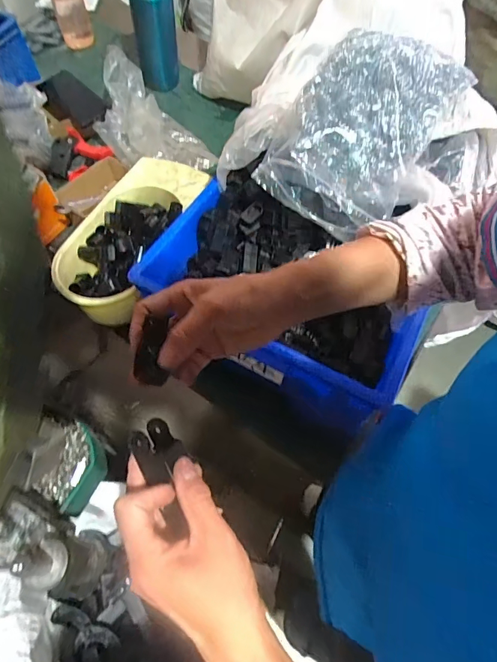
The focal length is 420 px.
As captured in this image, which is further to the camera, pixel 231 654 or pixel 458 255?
pixel 458 255

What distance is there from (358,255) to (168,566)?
0.869ft

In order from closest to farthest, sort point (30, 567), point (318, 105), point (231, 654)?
point (231, 654) → point (30, 567) → point (318, 105)

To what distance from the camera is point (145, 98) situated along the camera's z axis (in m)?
0.760

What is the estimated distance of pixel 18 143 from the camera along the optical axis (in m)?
0.680

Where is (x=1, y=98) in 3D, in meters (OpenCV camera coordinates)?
(-0.384, -0.362, 0.647)

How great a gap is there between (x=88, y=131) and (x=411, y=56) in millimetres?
543

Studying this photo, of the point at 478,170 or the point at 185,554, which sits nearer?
the point at 185,554

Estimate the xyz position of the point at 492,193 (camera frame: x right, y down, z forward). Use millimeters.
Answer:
(195, -110, 333)

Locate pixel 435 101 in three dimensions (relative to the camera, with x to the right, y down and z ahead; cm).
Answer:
(22.1, -27.1, 49.2)

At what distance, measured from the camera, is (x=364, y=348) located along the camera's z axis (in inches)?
21.61

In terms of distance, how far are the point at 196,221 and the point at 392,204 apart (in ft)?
0.837

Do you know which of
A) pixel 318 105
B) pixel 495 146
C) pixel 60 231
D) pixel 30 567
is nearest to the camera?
pixel 30 567

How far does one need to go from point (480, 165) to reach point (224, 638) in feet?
1.916

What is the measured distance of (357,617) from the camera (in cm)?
34.7

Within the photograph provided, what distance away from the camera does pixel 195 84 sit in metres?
0.853

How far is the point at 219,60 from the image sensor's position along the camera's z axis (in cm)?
74.2

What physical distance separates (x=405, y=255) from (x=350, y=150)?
202 mm

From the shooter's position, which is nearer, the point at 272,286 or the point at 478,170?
the point at 272,286

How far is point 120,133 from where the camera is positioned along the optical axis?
747mm

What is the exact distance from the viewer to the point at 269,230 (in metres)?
0.573

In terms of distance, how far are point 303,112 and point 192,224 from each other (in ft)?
0.643

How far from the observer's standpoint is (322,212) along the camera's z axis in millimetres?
548
